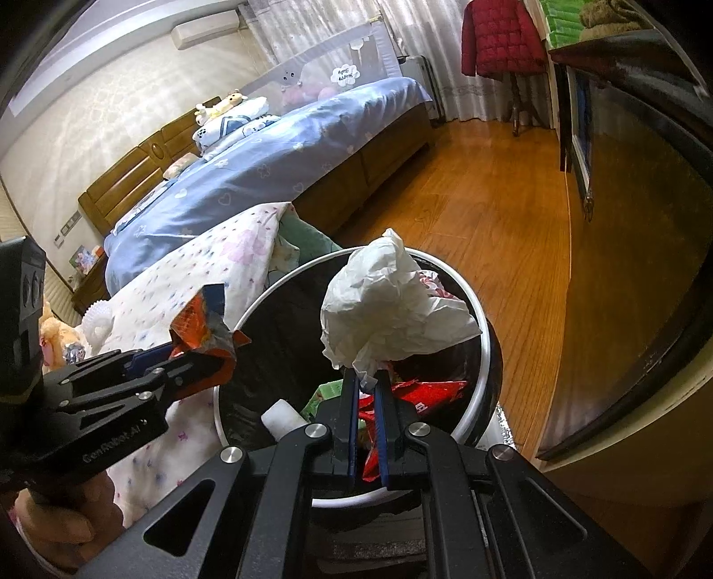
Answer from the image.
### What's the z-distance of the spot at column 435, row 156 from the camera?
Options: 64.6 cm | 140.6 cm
140.6 cm

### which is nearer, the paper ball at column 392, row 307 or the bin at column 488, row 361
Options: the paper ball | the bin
the paper ball

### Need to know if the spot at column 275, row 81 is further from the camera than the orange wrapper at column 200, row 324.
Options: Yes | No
Yes

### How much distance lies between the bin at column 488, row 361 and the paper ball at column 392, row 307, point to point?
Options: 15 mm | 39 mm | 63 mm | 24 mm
63 mm

